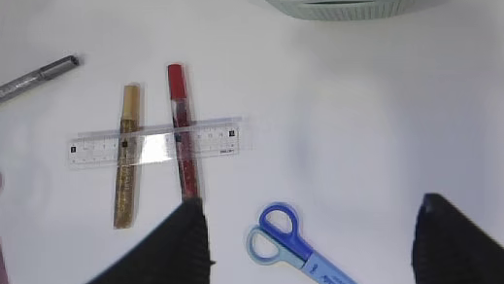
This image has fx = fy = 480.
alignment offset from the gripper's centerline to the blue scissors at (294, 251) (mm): left 8; down 206
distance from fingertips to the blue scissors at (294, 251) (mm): 302
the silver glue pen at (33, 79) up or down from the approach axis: down
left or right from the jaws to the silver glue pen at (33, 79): left
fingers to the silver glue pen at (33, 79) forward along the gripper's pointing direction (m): 0.341
